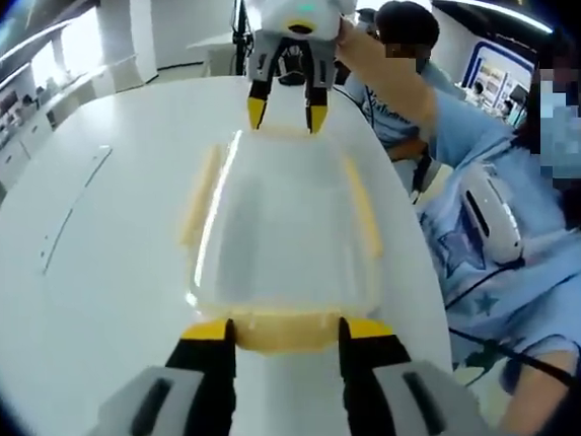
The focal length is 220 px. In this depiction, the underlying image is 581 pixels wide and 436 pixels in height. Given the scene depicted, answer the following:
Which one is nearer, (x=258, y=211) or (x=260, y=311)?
(x=260, y=311)

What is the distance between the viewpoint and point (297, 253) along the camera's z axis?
227mm

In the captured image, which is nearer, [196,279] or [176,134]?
[196,279]

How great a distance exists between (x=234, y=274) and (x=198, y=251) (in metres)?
0.050

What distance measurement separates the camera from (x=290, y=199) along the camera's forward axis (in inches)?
10.75

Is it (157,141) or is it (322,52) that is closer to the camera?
(322,52)

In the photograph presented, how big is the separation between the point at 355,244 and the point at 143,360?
0.873 feet

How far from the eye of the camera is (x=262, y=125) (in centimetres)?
39.0

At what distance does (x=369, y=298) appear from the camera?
0.672ft

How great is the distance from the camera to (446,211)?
313 millimetres

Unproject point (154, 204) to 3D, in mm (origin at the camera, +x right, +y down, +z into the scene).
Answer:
(-185, -19, 249)

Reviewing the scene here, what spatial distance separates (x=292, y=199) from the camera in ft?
0.897

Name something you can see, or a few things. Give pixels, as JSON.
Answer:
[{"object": "clear storage box", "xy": [279, 221]}, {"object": "white table", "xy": [86, 241]}]

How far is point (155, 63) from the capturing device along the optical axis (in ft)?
9.201

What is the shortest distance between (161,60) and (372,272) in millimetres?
5423

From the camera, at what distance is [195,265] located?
0.207m

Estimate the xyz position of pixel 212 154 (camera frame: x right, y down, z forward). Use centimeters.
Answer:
(-12.6, -10.3, 32.0)

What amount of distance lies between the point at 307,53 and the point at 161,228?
27.4 centimetres
